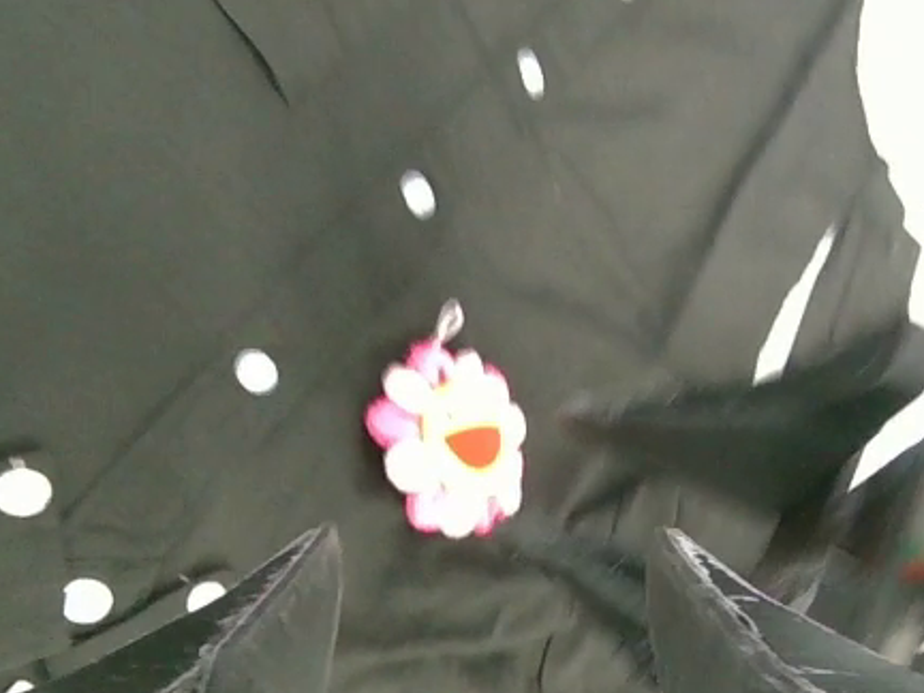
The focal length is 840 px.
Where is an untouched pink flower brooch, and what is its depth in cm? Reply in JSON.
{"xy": [445, 424], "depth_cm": 29.1}
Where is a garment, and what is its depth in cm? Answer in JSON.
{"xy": [152, 182], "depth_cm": 22.7}
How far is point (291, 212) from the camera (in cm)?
25.7
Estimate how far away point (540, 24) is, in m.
0.336
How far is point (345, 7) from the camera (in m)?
0.268
